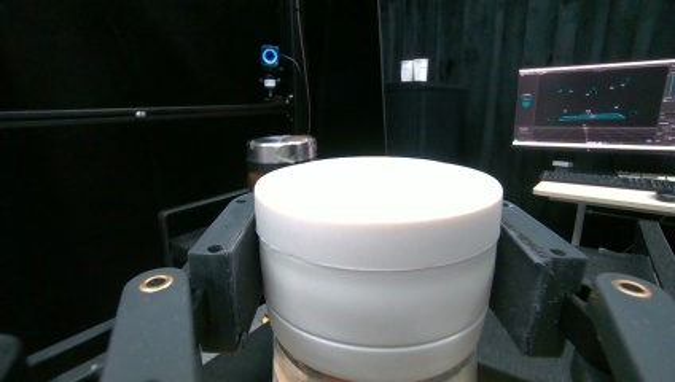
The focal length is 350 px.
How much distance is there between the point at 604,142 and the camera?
159.7 cm

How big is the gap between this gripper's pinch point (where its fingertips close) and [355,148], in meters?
1.232

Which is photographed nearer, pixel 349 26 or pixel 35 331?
pixel 35 331

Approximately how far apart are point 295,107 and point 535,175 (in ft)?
4.780

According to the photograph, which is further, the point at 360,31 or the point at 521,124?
the point at 521,124

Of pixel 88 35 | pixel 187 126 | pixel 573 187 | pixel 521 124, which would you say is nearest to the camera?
pixel 88 35

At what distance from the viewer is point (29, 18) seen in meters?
0.842

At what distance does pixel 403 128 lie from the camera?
5.616 ft

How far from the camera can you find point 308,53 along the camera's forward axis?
135.6 cm

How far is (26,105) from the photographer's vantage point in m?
0.852

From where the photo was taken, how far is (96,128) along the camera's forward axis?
3.177ft

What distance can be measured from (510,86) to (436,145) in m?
0.605

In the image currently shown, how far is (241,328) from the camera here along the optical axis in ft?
0.249

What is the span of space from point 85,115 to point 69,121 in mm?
39

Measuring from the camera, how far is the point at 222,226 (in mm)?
82

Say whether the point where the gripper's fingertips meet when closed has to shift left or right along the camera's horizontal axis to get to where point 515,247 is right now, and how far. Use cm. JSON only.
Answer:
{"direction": "right", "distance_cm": 3.1}

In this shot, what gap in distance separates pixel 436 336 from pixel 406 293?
13mm

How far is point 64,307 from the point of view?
38.53 inches

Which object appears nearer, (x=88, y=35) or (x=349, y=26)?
(x=88, y=35)

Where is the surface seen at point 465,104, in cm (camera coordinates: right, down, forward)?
(79.5, -53.5, 213.6)

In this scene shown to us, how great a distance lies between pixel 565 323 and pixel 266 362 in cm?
17.4

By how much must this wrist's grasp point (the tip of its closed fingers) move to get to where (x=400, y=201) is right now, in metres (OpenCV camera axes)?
(0.004, -0.004, -0.044)

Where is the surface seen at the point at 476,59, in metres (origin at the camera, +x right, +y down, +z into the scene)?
(0.848, -0.795, 2.090)

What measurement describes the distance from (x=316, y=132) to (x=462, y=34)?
4.329 feet

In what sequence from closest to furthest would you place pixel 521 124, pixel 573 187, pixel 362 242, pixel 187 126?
pixel 362 242 < pixel 187 126 < pixel 573 187 < pixel 521 124

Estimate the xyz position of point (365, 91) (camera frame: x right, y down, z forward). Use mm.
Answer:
(104, -362, 1264)

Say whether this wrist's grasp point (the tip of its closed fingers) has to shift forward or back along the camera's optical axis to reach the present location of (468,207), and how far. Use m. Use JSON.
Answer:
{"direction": "back", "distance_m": 0.046}
